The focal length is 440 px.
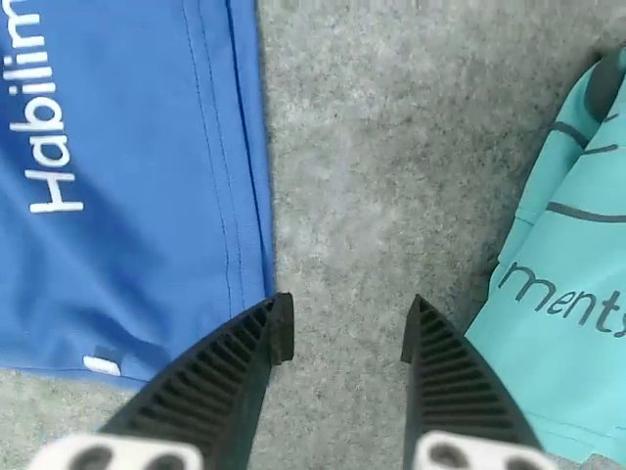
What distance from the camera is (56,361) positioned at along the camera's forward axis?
0.21 m

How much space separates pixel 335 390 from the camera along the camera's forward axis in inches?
8.92

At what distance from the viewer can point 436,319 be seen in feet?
0.39

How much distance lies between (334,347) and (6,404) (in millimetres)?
167

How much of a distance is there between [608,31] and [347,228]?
14.3cm

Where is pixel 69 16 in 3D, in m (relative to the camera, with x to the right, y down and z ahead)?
(-0.103, -0.089, 0.179)

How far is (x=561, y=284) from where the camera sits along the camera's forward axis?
0.17 meters

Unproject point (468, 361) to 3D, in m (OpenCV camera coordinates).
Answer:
(0.033, 0.029, 0.101)

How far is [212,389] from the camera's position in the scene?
3.60 inches

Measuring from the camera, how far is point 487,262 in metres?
0.21

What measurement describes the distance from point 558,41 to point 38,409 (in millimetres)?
300

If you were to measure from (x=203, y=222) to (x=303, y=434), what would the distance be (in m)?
0.12

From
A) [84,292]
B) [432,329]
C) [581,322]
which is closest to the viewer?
[432,329]

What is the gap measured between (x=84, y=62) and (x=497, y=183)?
0.615ft

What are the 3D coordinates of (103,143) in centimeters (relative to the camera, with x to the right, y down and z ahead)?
(-9.5, -4.0, 19.1)

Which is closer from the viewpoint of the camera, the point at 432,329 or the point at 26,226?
the point at 432,329

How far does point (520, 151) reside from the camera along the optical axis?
0.20m

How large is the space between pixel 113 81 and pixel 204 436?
16.0cm

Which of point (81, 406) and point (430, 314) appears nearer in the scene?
point (430, 314)

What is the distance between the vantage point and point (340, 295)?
215 mm

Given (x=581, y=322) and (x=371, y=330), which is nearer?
(x=581, y=322)

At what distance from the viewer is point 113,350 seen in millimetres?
210

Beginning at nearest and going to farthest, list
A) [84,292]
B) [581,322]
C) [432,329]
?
[432,329], [581,322], [84,292]
